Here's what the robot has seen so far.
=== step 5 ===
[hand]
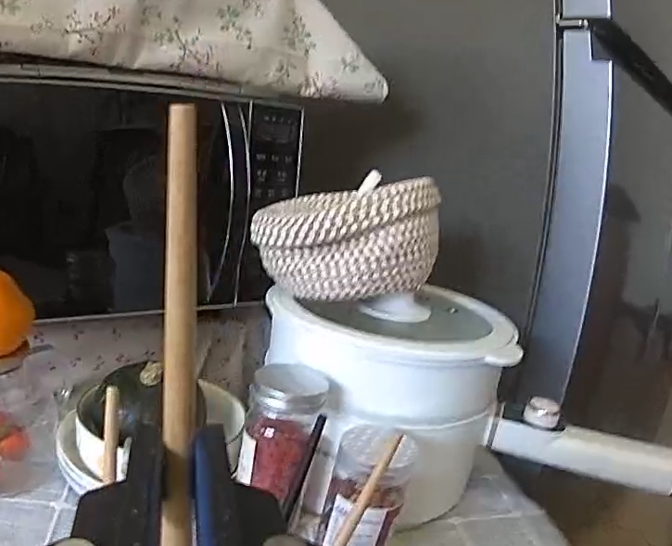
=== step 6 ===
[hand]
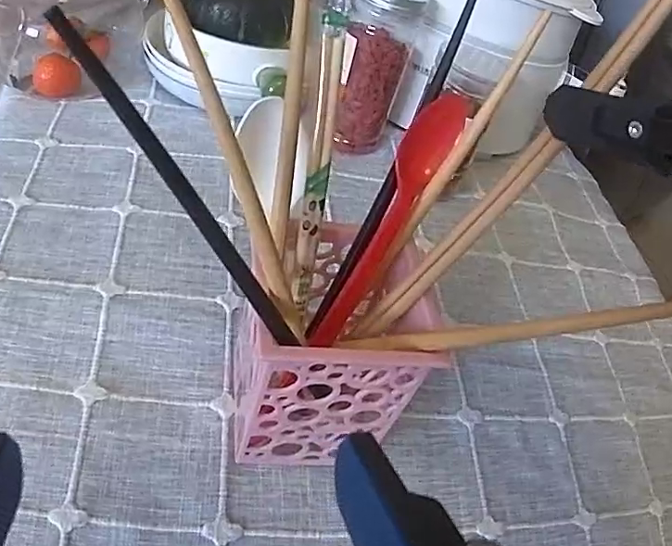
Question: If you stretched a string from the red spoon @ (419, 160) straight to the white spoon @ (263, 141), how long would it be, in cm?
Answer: 6.8 centimetres

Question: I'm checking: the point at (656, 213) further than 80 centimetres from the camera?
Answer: yes

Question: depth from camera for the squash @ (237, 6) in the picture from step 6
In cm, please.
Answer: 42.8 centimetres

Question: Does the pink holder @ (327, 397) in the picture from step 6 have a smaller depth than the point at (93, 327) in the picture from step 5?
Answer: yes

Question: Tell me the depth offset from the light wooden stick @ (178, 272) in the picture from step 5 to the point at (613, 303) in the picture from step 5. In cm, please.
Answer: 53.5 centimetres

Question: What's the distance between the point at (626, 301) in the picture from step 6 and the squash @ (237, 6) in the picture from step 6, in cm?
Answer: 40.8 centimetres

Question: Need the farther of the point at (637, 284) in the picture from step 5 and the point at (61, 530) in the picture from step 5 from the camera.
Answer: the point at (637, 284) in the picture from step 5

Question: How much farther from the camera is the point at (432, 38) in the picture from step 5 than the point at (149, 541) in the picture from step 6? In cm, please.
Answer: 50.8 centimetres

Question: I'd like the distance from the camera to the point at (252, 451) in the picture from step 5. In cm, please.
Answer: 40.8 centimetres

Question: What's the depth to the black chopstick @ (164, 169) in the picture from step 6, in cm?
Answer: 14.2 centimetres

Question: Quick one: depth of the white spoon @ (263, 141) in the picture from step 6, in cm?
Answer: 22.3 centimetres

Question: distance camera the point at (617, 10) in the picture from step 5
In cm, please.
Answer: 55.7 centimetres

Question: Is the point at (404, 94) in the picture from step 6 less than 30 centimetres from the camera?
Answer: no

